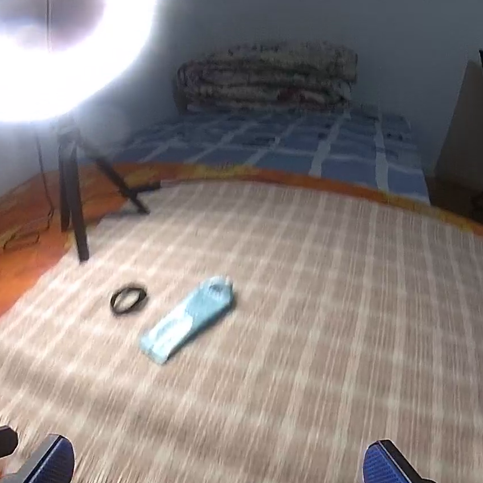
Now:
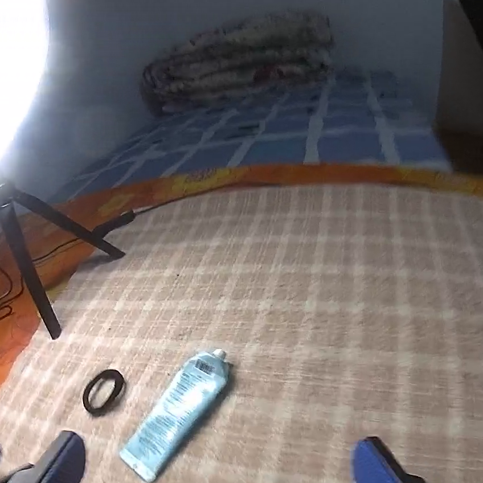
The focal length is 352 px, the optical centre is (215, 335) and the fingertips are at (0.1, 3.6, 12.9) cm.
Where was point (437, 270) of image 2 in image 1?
[397, 262]
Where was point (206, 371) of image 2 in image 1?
[216, 293]
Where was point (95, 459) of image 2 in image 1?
[115, 346]
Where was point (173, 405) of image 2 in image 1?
[187, 312]
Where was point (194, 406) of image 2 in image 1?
[204, 313]
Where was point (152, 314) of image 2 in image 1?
[173, 254]
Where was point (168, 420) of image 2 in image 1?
[181, 321]
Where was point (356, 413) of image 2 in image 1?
[325, 336]
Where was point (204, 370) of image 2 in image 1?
[214, 293]
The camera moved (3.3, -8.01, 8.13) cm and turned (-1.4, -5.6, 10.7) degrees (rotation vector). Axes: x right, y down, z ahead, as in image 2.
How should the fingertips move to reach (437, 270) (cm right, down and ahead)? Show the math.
Same point in image 1: (397, 262)
Lens distortion: too large to triangulate
Depth ≈ 27.3 cm
Right of the camera ≈ 20.4 cm
Down from the camera ≈ -6.0 cm
From the fingertips = (right, down, depth) - fingertips = (20.4, -6.0, 27.3) - (0.1, 3.6, 12.9) = (20.3, -9.6, 14.4) cm
If I closed now, would that point be between the fingertips? no
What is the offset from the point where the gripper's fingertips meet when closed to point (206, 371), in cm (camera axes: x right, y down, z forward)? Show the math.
Same point in image 1: (216, 293)
Lens distortion: small
Without the rotation = (216, 293) rotated by (1.4, 5.6, -10.7) degrees = (242, 281)
Disparity in y = 281 - 371 = -90 px
Pixels from centre = 281 - 335 = -54 px
Depth = (focal length · move down - pixels from centre · move ahead) / disparity = (352 · (-8.01) - (-54) · 8.13) / (-90) = (-2819.52 - (-439.02)) / (-90) = -2380.5 / (-90) = 26.4 cm
Right of the camera = (x - centre x) · depth / focal length = (206 - 215) · 26.4 / 352 = -0.7 cm
Down from the camera = (y - centre y) · depth / focal length = (371 - 335) · 26.4 / 352 = 2.7 cm
From the fingertips = (right, down, depth) - fingertips = (-0.7, 2.7, 26.4) - (0.1, 3.6, 12.9) = (-0.8, -0.9, 13.5) cm
If I closed now, would that point be between the fingertips? no
